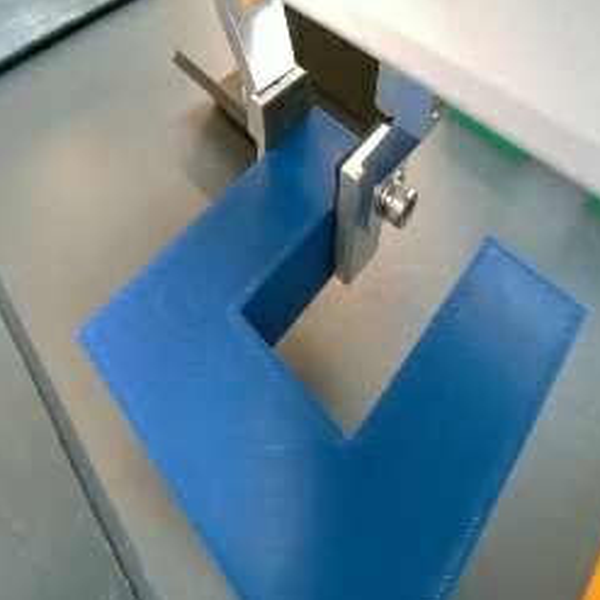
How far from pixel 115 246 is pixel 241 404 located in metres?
0.17

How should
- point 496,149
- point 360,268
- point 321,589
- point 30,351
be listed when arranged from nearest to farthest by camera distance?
point 321,589 → point 360,268 → point 30,351 → point 496,149

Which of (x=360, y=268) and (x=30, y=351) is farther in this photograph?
(x=30, y=351)

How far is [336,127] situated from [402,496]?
10.0 centimetres

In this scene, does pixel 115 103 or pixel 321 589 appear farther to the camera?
pixel 115 103

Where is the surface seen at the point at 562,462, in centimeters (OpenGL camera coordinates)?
(11.6, -5.4, -16.7)

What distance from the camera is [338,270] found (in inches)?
5.28

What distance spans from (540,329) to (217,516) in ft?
0.29

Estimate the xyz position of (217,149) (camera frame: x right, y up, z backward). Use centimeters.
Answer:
(-5.7, 7.8, -26.1)

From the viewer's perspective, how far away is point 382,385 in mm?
185

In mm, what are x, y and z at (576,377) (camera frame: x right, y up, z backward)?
(135, -28, -184)

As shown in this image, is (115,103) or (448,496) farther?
(115,103)

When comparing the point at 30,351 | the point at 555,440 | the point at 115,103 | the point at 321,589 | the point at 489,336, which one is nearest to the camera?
the point at 321,589

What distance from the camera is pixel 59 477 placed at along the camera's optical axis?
0.16 m

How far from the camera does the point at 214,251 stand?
0.376 feet

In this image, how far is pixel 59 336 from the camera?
0.661ft

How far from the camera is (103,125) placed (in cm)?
27.6

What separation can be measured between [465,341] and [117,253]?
0.20 metres

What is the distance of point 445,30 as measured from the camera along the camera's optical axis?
6.0cm

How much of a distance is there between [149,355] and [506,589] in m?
0.15

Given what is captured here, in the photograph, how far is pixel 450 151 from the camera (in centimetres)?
25.3

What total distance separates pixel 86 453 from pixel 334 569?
0.14 metres

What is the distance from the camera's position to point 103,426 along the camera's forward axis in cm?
18.0
